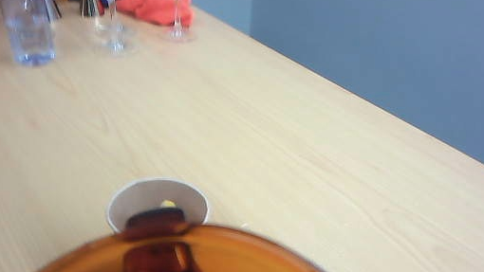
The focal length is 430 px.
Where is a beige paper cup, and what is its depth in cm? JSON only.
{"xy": [144, 194], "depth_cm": 35.3}
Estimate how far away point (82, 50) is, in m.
0.74
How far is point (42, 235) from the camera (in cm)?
41.8
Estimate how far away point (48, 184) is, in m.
0.47
